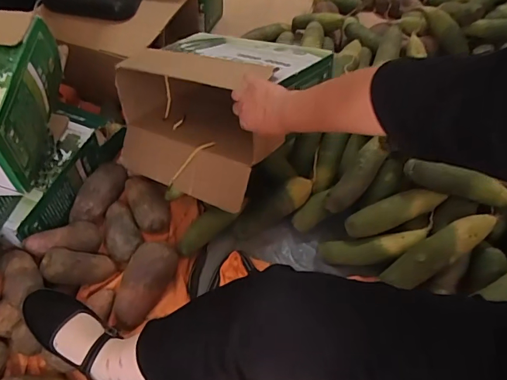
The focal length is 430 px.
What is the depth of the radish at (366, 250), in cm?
83.1
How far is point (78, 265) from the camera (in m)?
0.785
